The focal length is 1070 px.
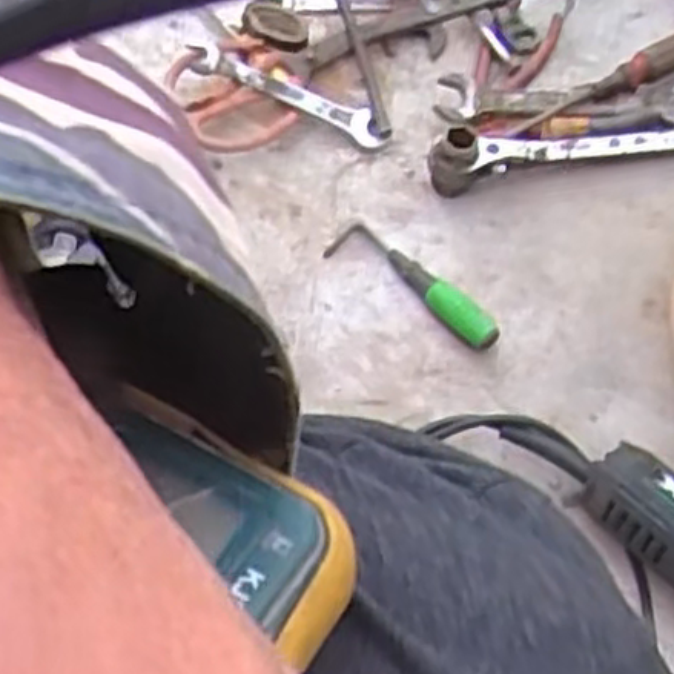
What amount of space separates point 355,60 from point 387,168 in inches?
3.75

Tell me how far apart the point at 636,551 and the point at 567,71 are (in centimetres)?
37.4

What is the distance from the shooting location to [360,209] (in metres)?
0.774

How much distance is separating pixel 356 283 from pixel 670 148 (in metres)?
0.245

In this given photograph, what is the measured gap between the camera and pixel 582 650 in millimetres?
246

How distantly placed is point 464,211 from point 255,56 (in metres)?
0.195

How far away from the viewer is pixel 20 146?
0.151 m

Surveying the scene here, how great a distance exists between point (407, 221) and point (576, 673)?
551 millimetres

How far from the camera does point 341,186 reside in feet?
2.575

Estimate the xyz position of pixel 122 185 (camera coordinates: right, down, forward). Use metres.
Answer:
(-0.032, -0.022, 0.162)

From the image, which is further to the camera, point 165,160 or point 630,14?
point 630,14

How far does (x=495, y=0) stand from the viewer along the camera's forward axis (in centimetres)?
79.7

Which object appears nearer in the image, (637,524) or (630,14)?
(637,524)

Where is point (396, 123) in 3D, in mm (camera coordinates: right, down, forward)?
(44, -156, 794)

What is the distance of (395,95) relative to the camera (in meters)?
0.804

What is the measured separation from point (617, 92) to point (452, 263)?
0.172m

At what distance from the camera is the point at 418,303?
745 mm

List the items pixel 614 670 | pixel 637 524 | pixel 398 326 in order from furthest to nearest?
pixel 398 326
pixel 637 524
pixel 614 670

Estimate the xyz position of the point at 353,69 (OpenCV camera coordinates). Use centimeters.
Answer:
(1.3, -20.0, 81.9)

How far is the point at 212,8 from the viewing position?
32.51 inches

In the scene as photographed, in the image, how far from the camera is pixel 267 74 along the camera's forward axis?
804 millimetres

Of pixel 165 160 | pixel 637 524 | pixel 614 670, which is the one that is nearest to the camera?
pixel 165 160

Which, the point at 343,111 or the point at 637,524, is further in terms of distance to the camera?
the point at 343,111
